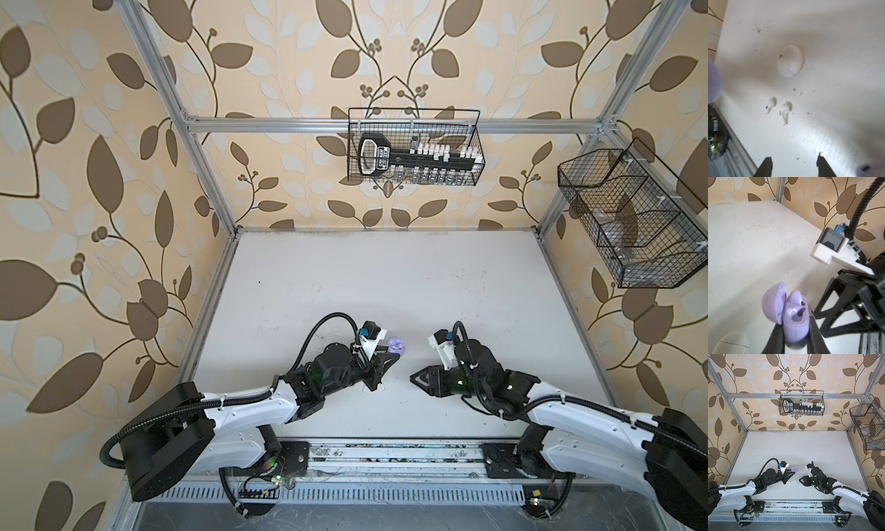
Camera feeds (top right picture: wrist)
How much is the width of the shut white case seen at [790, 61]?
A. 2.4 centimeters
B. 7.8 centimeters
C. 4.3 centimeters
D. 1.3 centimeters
C. 4.3 centimeters
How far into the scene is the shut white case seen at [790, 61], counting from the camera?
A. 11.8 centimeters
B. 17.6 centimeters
B. 17.6 centimeters
